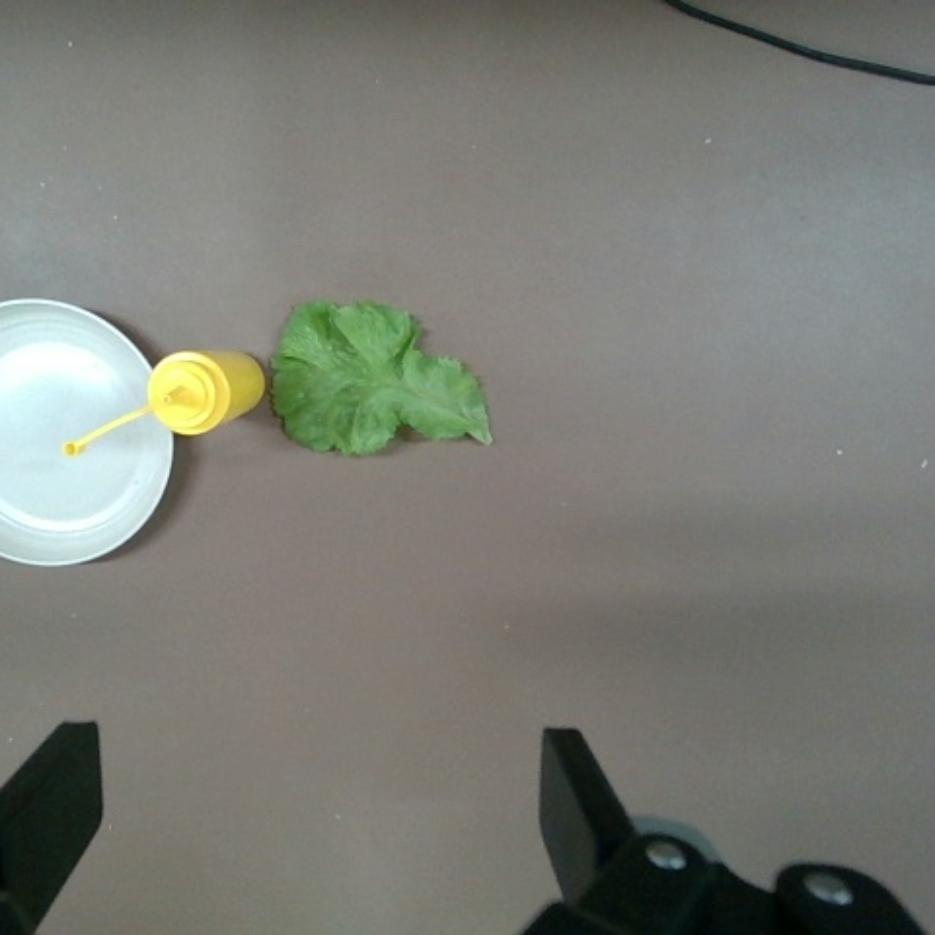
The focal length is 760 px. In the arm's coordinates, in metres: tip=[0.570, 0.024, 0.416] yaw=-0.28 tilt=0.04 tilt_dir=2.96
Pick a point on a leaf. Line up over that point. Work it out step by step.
Leaf: pixel (353, 378)
Going straight down, the gripper lands at: (378, 483)
Offset right in the image: about -0.017 m
Offset up in the image: about 0.080 m
Image right, in the arm's axes = (cos(yaw), sin(yaw)) = (cos(-0.28), sin(-0.28)) = (0.961, -0.276)
Image up, in the arm's axes = (-sin(yaw), cos(yaw)) = (0.276, 0.961)
Move = offset right * image right + offset up * image up = -0.017 * (0.961, -0.276) + 0.080 * (0.276, 0.961) = (0.006, 0.082) m
New position = tip + move = (0.570, 0.024) + (0.006, 0.082) = (0.576, 0.106) m
Distance to move = sqrt(0.006^2 + 0.082^2) = 0.082 m
Lined up before moving (within 0.02 m)? 0.082 >= 0.02, so no
